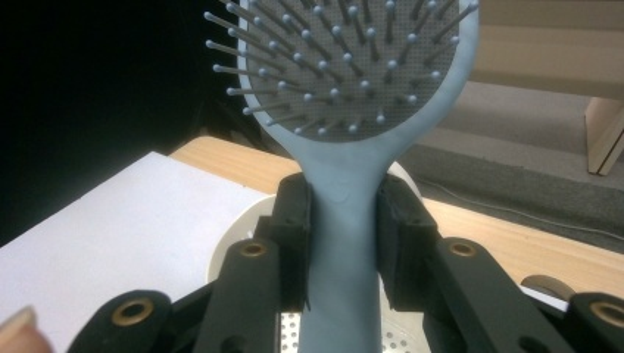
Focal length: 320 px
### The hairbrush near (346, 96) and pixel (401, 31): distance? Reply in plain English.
The hairbrush near (346, 96) and pixel (401, 31) sit about 2.1 cm from each other.

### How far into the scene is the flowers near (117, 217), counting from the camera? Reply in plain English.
I can't find the flowers in this picture.

